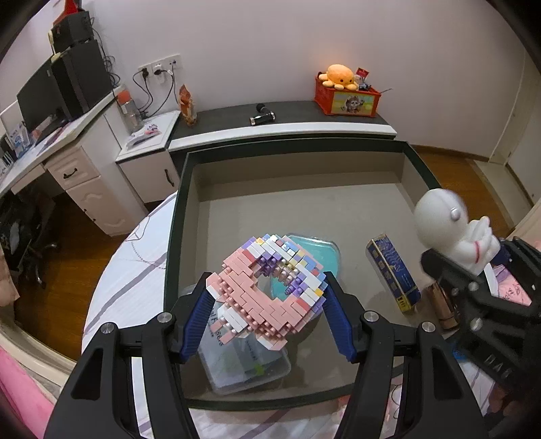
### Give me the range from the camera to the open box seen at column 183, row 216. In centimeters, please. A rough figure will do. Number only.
18

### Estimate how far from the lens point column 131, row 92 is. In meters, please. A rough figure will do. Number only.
0.84

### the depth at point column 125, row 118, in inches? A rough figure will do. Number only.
34

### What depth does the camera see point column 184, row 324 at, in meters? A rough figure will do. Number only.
0.07

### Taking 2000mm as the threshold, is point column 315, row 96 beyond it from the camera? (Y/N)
N

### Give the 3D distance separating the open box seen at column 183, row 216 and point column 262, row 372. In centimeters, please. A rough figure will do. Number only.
14

